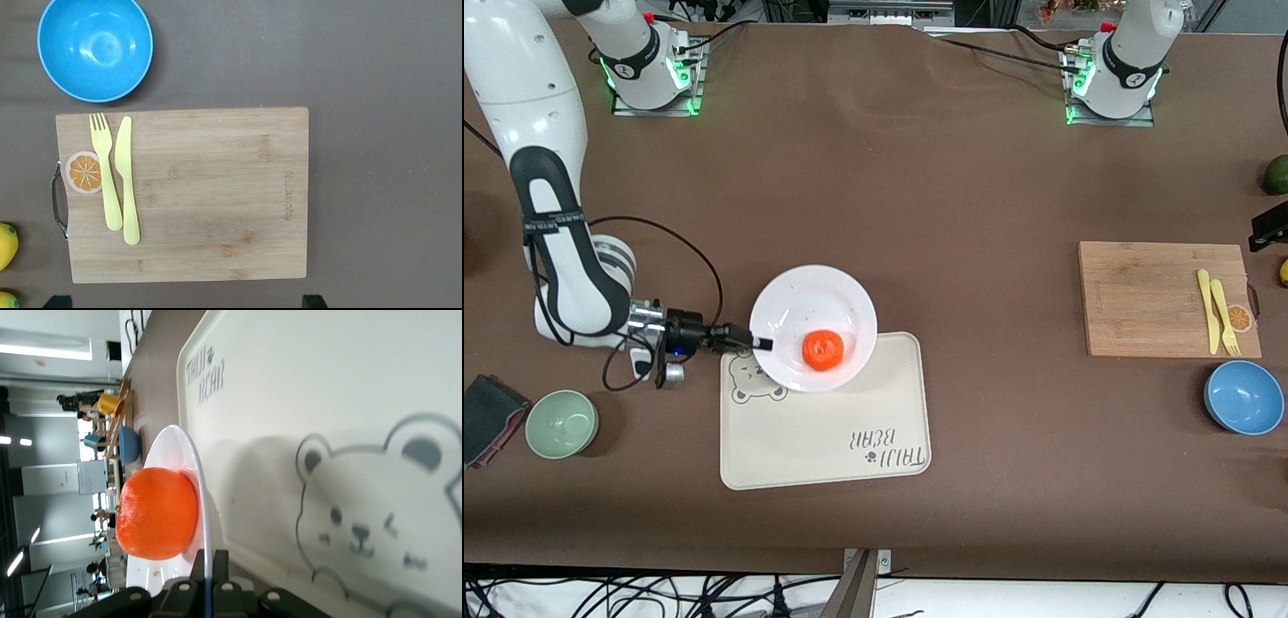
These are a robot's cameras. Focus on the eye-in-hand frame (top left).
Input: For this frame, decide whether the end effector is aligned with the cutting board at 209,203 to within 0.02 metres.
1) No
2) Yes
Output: 1) No
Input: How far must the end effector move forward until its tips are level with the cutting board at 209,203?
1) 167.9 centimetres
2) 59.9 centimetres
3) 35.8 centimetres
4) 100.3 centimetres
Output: 3) 35.8 centimetres
